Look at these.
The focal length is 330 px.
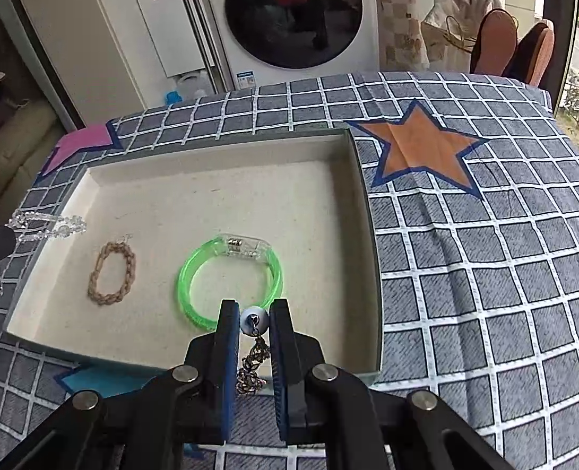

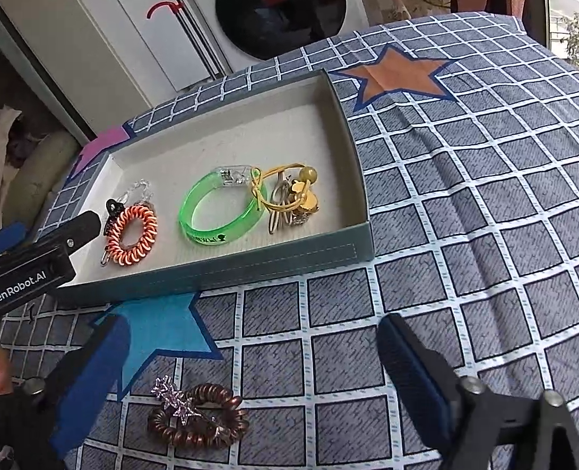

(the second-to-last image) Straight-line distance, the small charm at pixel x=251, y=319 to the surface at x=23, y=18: 46.7 inches.
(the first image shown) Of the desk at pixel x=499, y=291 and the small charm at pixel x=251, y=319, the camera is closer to the small charm.
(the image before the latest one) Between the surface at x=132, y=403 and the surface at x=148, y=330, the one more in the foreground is the surface at x=132, y=403.
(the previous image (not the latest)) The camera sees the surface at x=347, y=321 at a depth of 8.2 inches.
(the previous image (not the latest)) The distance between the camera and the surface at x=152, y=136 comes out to 15.4 inches.
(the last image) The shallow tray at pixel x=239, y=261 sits 7.6 inches from the camera.
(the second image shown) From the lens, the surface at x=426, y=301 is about 6.7 inches away.
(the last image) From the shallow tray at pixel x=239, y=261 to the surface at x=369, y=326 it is 3.3 inches.
